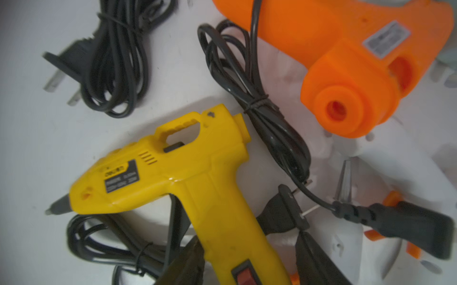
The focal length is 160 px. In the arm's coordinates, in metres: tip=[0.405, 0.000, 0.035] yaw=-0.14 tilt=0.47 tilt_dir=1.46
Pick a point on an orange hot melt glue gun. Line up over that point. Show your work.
Orange hot melt glue gun: at (367, 49)
Spot straight below the gripper: (239, 237)
Error right in the picture ~ 0.051 m
Error up in the picture ~ 0.087 m
Picture right, in the arm's axes = (cos(yaw), sin(yaw)) = (cos(-0.14), sin(-0.14)) = (0.990, -0.140)
Picture up, in the arm's axes = (-sin(yaw), cos(yaw)) = (0.140, 0.990)
Move = error right * picture right + error up * picture up = 0.051 * (0.990, -0.140) + 0.087 * (0.140, 0.990) = (0.063, 0.079) m
New position = tip + move = (0.405, 0.000) + (0.063, 0.079) = (0.468, 0.079) m
Length of the move = sqrt(0.063**2 + 0.079**2) = 0.101 m
Lined up to begin with (within 0.02 m)? 0.101 >= 0.02, so no
